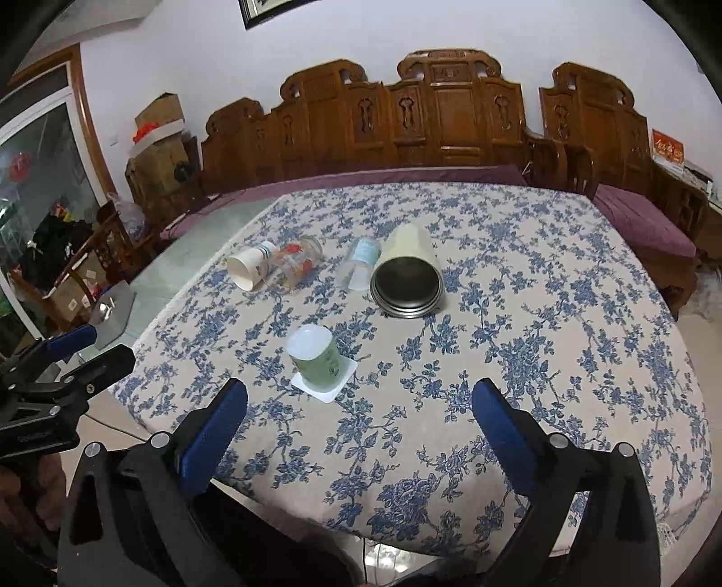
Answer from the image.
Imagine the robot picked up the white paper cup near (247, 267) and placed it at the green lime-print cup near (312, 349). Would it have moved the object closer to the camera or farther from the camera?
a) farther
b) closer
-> b) closer
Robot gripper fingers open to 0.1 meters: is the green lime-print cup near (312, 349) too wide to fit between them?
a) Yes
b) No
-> b) No
